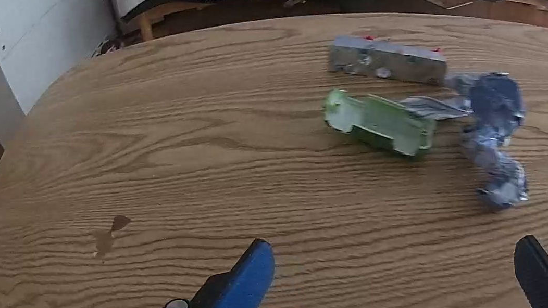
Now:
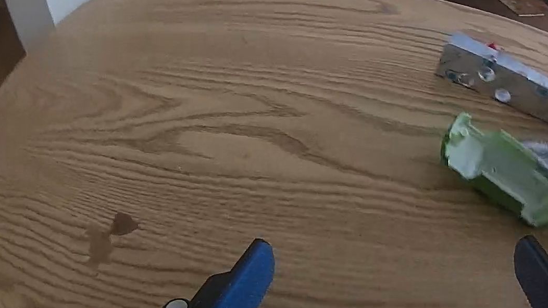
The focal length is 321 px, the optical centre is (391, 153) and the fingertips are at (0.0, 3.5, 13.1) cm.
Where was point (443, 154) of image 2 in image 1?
[327, 121]
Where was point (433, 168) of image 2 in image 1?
[328, 135]
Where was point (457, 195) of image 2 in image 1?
[348, 149]
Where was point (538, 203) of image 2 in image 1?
[414, 140]
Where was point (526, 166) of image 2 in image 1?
[400, 116]
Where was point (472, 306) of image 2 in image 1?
[368, 224]
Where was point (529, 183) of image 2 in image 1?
[406, 129]
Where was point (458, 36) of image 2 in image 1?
[341, 38]
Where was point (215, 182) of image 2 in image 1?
[177, 178]
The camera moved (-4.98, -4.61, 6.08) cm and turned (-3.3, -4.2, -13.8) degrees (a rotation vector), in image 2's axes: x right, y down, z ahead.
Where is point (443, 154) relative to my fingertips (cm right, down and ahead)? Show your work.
Match in image 1: (327, 121)
Lens distortion: small
With the camera's turn undone = (327, 121) rotated by (3.3, 4.2, 13.8) degrees = (362, 91)
Shift in x = 362 - 443 = -81 px
Pixels from centre = 362 - 391 = -29 px
Depth = (focal length * move right - pixels from centre * move ahead) / shift = (321 * (-4.98) - (-29) * 6.08) / (-81) = (-1598.58 - (-176.32)) / (-81) = -1422.26 / (-81) = 17.6 cm
Right of the camera = (x - centre x) * depth / focal length = (443 - 391) * 17.6 / 321 = 2.9 cm
Down from the camera = (y - centre y) * depth / focal length = (154 - 153) * 17.6 / 321 = 0.1 cm
Offset = (right, down, depth) - fingertips = (2.9, 0.1, 17.6) - (0.0, 3.5, 13.1) = (2.9, -3.4, 4.5) cm
Between the fingers? no
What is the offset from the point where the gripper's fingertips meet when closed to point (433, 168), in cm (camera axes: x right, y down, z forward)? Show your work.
Match in image 1: (328, 135)
Lens distortion: small
With the camera's turn undone = (328, 135) rotated by (3.3, 4.2, 13.8) degrees = (360, 105)
Shift in x = 360 - 433 = -73 px
Pixels from centre = 360 - 391 = -31 px
Depth = (focal length * move right - pixels from centre * move ahead) / shift = (321 * (-4.98) - (-31) * 6.08) / (-73) = (-1598.58 - (-188.48)) / (-73) = -1410.1 / (-73) = 19.3 cm
Right of the camera = (x - centre x) * depth / focal length = (433 - 391) * 19.3 / 321 = 2.5 cm
Down from the camera = (y - centre y) * depth / focal length = (168 - 153) * 19.3 / 321 = 0.9 cm
Offset = (right, down, depth) - fingertips = (2.5, 0.9, 19.3) - (0.0, 3.5, 13.1) = (2.5, -2.6, 6.2) cm
Between the fingers? no
